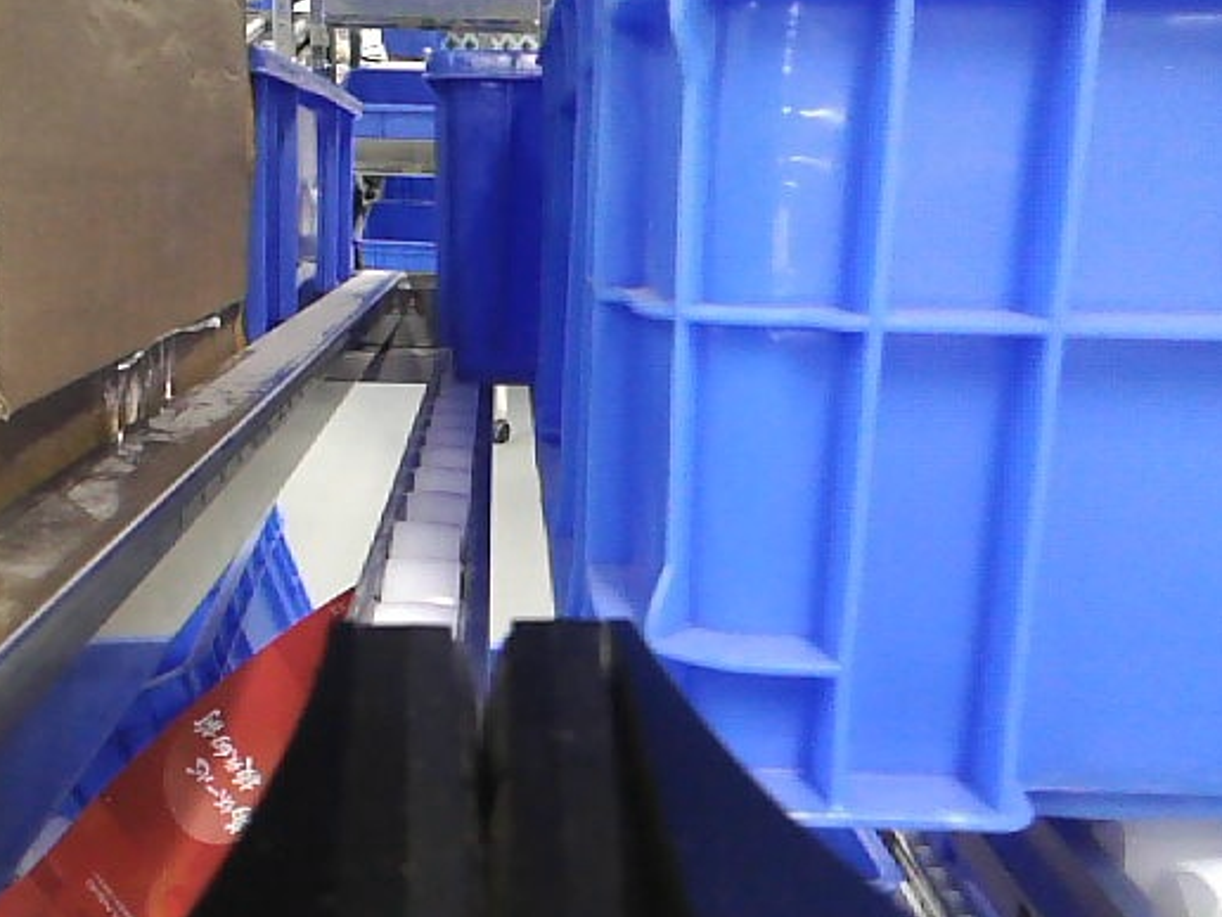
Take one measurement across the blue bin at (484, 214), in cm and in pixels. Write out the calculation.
Real size: about 17.6 cm
Edge pixels: (484, 53), (484, 382)
Size in pixels = 382 - 53 = 329 px
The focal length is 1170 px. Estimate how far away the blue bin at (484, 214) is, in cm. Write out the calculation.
Depth = focal length * real size / size in pixels = 1170 * 17.6 / 329 = 62.6 cm
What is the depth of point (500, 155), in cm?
61.9
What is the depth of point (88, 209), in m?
0.37
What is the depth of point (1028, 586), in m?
0.20
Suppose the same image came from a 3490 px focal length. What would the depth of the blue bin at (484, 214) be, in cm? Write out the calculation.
Depth = focal length * real size / size in pixels = 3490 * 17.6 / 329 = 186.7 cm
